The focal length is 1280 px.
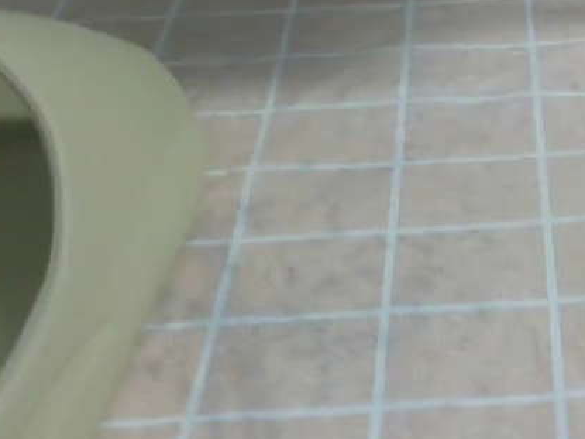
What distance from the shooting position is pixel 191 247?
40.5cm

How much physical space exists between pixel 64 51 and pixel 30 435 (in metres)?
0.13

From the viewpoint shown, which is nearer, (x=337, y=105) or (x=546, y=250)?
(x=546, y=250)

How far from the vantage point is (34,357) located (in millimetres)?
315

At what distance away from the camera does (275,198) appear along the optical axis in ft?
1.38

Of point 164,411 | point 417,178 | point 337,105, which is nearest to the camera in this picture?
point 164,411

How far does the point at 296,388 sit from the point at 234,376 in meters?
0.02

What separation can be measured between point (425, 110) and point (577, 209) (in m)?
0.08

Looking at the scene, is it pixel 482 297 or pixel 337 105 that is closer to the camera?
pixel 482 297

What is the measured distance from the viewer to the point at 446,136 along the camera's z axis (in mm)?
437

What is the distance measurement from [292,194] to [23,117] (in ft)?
0.32

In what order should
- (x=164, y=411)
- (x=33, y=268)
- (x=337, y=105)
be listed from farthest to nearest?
(x=337, y=105) > (x=33, y=268) > (x=164, y=411)

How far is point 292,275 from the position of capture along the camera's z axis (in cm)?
38.5

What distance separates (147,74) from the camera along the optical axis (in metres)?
0.43

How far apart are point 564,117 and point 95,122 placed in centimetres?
15.9

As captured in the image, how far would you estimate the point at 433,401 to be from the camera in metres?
0.33

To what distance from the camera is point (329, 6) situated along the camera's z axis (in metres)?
0.53

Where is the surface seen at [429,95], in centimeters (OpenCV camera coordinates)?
(4.8, -4.5, 46.1)

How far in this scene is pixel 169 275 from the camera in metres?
0.39

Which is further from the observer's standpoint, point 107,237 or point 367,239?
point 367,239

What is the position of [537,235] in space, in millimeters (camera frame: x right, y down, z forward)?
(73, 4, 383)

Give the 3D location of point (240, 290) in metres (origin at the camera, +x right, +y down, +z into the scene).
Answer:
(-0.015, 0.021, 0.383)
